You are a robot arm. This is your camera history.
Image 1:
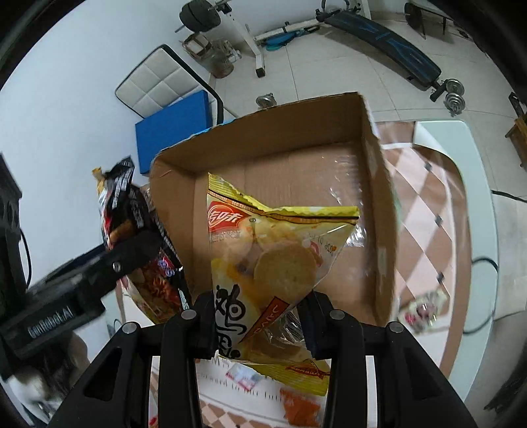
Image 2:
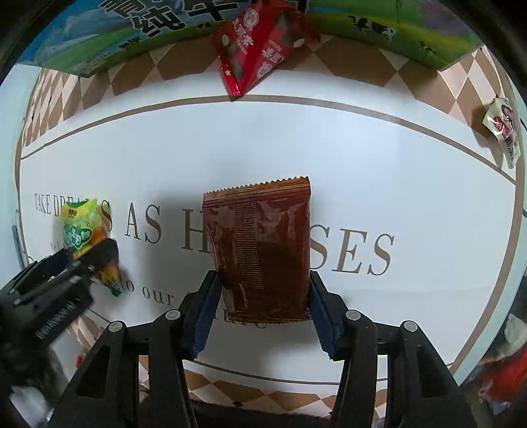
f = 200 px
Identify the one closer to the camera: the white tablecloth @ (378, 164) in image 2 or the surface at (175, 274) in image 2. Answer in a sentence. Weighing the white tablecloth @ (378, 164) in image 2 against the surface at (175, 274) in image 2 for camera distance, the nearer is the white tablecloth @ (378, 164) in image 2.
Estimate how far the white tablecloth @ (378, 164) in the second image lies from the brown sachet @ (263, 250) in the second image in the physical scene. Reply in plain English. Straight-line distance, the brown sachet @ (263, 250) in the second image to the white tablecloth @ (378, 164) in the second image: 8.4 cm.
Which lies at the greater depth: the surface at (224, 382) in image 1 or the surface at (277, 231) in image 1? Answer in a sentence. Seen from the camera, of the surface at (224, 382) in image 1 and the surface at (277, 231) in image 1 the further one is the surface at (224, 382) in image 1.
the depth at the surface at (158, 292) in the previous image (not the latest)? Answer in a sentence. The z-distance from the camera to the surface at (158, 292) in the previous image (not the latest) is 13.0 cm.
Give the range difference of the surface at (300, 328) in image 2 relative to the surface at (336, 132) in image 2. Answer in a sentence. The front-to-back separation from the surface at (336, 132) in image 2 back to the surface at (300, 328) in image 2 is 2.7 cm.
